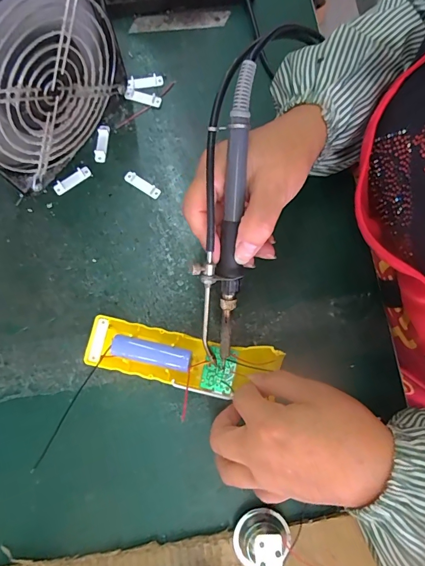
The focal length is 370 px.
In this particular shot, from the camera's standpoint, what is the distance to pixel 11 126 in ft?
0.893

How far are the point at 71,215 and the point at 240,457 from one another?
25.4 cm

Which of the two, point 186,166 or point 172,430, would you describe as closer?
point 172,430

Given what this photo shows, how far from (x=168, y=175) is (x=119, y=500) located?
0.952 ft

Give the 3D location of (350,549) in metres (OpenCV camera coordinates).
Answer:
(0.111, 0.216, 0.303)

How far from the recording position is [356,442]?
8.59 inches

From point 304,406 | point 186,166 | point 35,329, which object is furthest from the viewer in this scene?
point 186,166

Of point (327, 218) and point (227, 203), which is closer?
point (227, 203)

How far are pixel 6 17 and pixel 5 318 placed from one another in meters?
0.224

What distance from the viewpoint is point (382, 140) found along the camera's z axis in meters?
0.263

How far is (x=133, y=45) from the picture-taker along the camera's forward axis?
0.383 meters

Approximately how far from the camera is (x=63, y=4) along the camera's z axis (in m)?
0.247

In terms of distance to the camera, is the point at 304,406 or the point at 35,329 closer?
the point at 304,406

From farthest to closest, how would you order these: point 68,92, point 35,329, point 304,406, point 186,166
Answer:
point 186,166, point 35,329, point 68,92, point 304,406

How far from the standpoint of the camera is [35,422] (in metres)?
0.317

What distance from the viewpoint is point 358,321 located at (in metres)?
0.339

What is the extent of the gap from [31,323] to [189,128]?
9.27 inches

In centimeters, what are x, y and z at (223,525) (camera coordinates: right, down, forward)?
(0.9, 20.1, 30.9)

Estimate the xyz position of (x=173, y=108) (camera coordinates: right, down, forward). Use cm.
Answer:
(-3.8, -17.3, 37.1)

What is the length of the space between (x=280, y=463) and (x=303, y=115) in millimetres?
240

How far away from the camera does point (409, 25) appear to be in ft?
0.929

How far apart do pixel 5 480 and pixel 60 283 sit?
6.62 inches

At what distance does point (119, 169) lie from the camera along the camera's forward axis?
0.358 m
